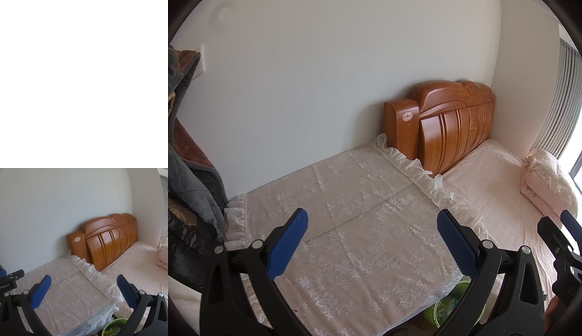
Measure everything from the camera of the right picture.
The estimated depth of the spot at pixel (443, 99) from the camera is 69 cm.
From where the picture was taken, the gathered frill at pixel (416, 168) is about 56 cm away.
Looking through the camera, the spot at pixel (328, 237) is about 38 cm away.
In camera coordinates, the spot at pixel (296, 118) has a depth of 47 cm.
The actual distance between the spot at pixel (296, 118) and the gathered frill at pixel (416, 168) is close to 45 cm.
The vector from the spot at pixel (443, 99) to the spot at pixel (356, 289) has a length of 84 cm.
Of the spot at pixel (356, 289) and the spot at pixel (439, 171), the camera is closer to the spot at pixel (356, 289).
